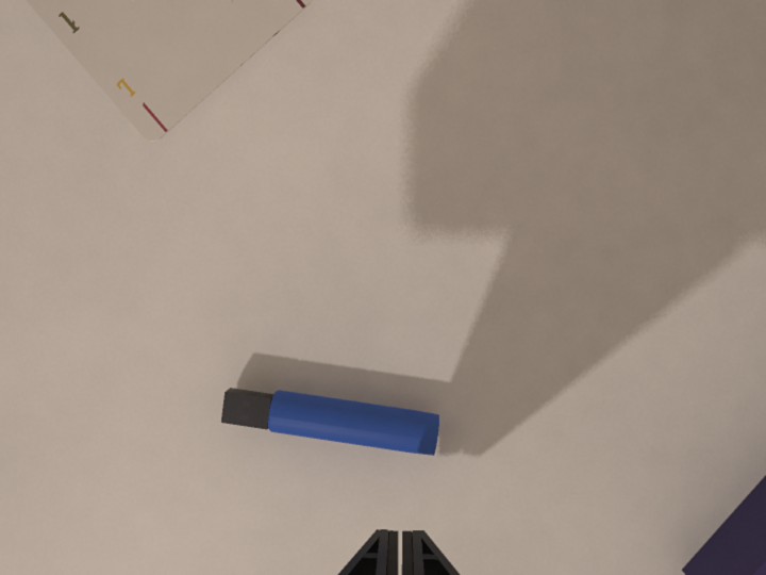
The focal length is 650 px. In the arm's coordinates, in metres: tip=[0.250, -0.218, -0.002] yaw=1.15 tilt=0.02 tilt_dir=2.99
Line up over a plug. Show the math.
Plug: at (333, 420)
Going straight down, the gripper lands at: (401, 511)
Offset right in the picture ≈ -0.017 m
Offset up in the picture ≈ 0.026 m
Picture right, in the arm's axes = (cos(yaw), sin(yaw)) = (cos(1.15), sin(1.15)) = (0.408, 0.913)
Picture up, in the arm's axes = (-sin(yaw), cos(yaw)) = (-0.913, 0.408)
Move = offset right × picture right + offset up × picture up = -0.017 × (0.408, 0.913) + 0.026 × (-0.913, 0.408) = (-0.031, -0.005) m
Goal = tip + move = (0.250, -0.218) + (-0.031, -0.005) = (0.219, -0.223) m
Distance to move = √((-0.031)² + (-0.005)²) = 0.031 m
Lined up already (within 0.02 m)? 0.031 ≥ 0.02, so no
